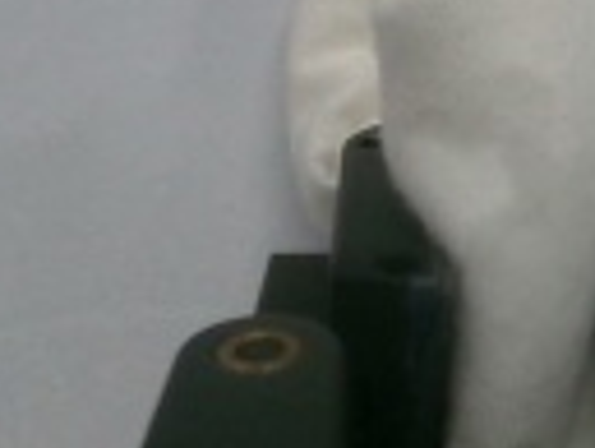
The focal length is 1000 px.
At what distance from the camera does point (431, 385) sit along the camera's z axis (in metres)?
0.087

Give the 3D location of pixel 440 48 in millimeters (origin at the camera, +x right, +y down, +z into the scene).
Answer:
(13, -16, 89)

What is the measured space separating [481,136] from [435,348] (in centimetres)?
1.9

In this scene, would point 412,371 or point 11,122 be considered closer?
point 412,371

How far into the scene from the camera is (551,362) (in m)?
0.089

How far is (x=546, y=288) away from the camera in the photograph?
88 millimetres

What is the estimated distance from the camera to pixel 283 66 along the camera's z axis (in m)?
0.118

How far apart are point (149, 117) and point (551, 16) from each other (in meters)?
0.049

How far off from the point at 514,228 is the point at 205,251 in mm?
37

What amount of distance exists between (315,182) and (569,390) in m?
0.036

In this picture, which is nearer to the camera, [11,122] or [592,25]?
[592,25]

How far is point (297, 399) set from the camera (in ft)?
0.243

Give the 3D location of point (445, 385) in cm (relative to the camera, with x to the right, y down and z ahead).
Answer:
(1.4, 1.5, 8.9)

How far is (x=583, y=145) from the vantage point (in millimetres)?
86

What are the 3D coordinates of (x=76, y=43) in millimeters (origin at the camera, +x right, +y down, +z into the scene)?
(-24, -20, 119)

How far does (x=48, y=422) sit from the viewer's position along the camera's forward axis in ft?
0.332

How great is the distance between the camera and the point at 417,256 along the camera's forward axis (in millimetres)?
88

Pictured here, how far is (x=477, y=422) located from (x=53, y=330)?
4.4 centimetres

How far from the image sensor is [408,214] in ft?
0.311

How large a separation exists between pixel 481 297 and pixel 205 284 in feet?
0.107
